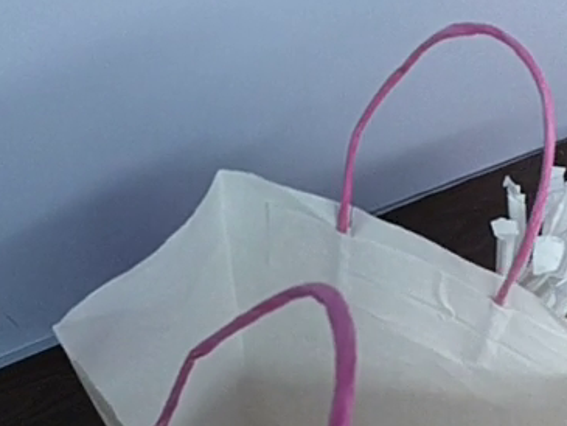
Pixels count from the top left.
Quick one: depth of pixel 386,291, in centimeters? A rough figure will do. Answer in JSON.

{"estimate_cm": 22}

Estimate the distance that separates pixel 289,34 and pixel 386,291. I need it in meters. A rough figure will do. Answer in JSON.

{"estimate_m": 0.25}

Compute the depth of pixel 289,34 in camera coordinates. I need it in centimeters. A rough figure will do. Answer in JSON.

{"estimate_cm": 40}

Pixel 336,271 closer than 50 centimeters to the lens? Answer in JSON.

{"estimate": true}

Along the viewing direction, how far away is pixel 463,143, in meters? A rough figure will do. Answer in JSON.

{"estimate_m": 0.56}

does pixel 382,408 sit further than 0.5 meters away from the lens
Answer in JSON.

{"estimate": false}

